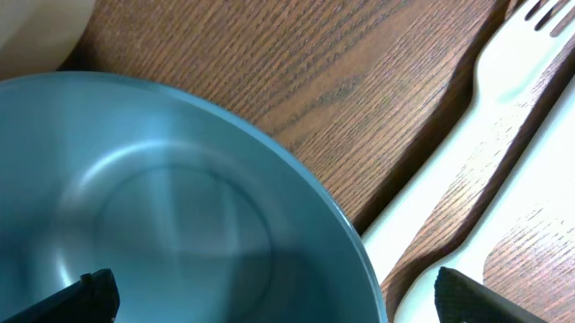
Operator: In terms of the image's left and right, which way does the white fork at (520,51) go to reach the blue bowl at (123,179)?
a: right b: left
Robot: b
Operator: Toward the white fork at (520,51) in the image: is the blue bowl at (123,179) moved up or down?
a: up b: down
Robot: a
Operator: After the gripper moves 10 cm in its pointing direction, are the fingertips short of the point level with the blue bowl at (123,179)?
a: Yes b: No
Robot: b
